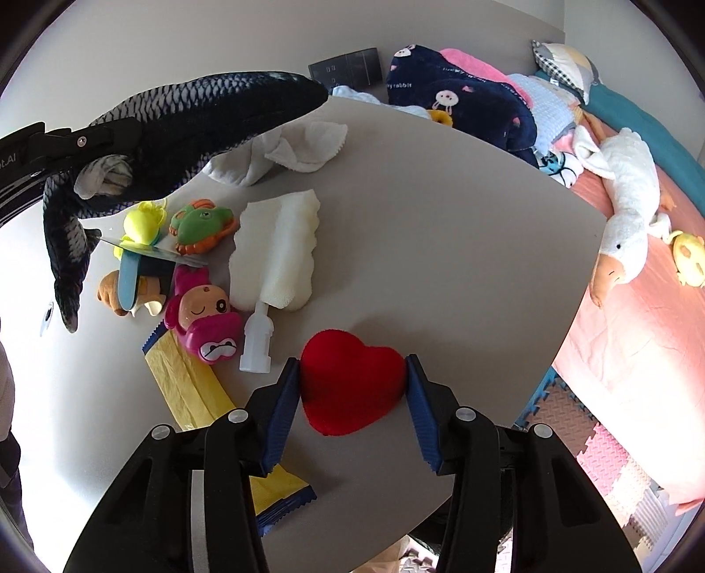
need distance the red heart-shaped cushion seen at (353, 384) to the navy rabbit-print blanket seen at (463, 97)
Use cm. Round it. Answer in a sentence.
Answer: My estimate is 45cm.
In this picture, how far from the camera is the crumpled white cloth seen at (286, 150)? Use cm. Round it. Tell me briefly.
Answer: Close to 20cm.
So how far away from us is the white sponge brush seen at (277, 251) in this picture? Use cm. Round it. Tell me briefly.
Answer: About 14cm from the camera.
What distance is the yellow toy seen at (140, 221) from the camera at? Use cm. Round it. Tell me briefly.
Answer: Close to 19cm.
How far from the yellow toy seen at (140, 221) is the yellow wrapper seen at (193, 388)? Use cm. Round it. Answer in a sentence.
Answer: I'd say 18cm.
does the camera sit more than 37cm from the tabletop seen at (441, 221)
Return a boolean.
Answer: false
